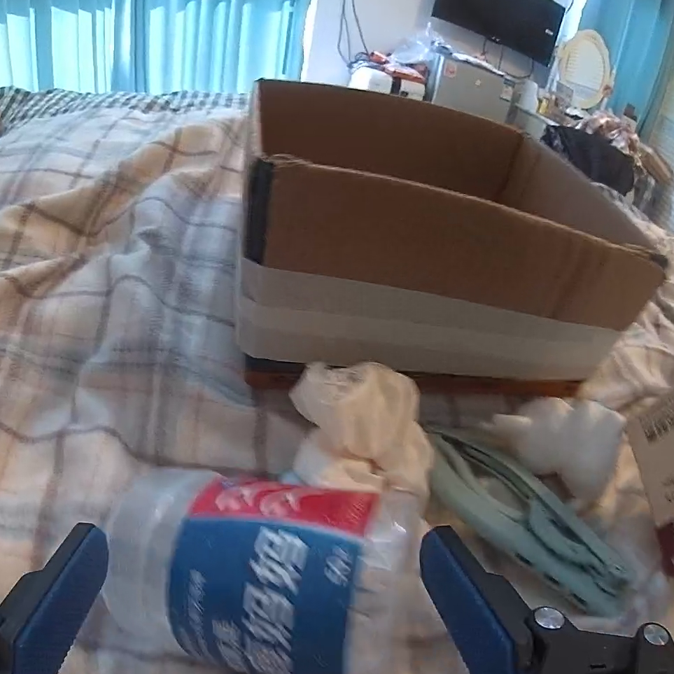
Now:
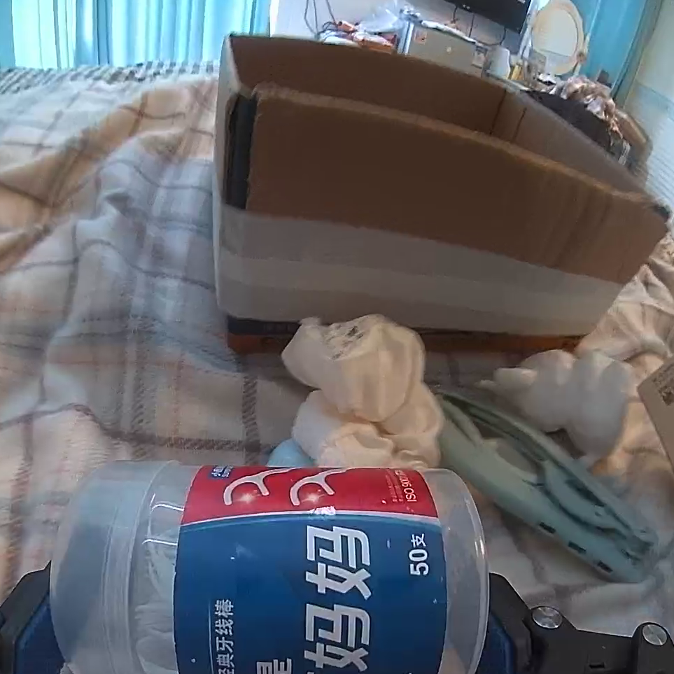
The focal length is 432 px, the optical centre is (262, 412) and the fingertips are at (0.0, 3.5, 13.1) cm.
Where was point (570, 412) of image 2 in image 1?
[563, 458]
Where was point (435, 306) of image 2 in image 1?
[437, 352]
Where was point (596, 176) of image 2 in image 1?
[593, 229]
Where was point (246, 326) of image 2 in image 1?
[262, 365]
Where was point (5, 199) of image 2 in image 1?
[44, 227]
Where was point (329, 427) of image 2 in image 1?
[324, 462]
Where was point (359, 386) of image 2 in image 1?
[352, 427]
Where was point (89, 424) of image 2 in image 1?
[116, 445]
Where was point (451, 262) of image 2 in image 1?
[449, 313]
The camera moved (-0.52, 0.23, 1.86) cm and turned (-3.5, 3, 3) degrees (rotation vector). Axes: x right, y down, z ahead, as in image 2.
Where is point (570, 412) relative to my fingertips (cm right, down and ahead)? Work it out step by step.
Same point in image 1: (563, 458)
Lens distortion: too large to triangulate
Estimated depth ≈ 15.1 cm
Right of the camera ≈ 13.3 cm
Down from the camera ≈ 0.0 cm
Offset = (right, down, depth) − fingertips = (13.3, 0.0, 15.1) − (0.0, 3.5, 13.1) = (13.3, -3.5, 2.0) cm
Is that point where the fingertips would close? no
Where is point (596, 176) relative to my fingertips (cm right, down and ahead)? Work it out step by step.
Same point in image 1: (593, 229)
Lens distortion: too large to triangulate
Estimated depth ≈ 16.7 cm
Right of the camera ≈ 19.7 cm
Down from the camera ≈ -13.9 cm
Offset = (right, down, depth) − fingertips = (19.7, -13.9, 16.7) − (0.0, 3.5, 13.1) = (19.7, -17.4, 3.6) cm
Is that point where the fingertips would close? no
